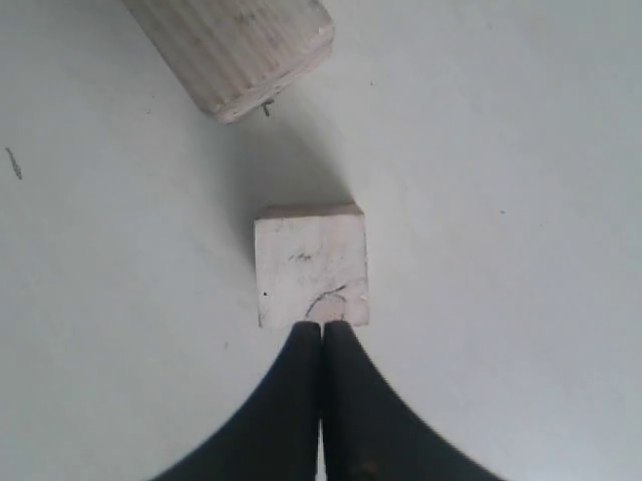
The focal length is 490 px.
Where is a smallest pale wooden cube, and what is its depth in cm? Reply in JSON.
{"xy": [311, 248], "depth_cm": 16.8}
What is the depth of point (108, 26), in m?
0.197
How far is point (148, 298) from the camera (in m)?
0.213
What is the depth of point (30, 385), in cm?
22.0
